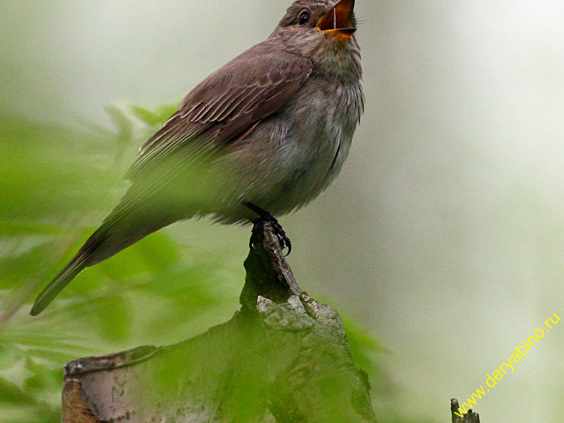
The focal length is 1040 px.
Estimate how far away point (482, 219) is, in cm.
47.9
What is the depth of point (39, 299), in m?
0.166
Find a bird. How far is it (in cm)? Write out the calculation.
Pixel: (245, 135)
Endpoints: (33, 314), (356, 41)
Size in the image = sqrt((356 - 33)**2 + (314 - 41)**2) = 423 px
True size ~ 13.5 cm
Depth = focal length * true size / size in the image = 1040 * 13.5 / 423 = 33.2 cm
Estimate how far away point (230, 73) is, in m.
0.355
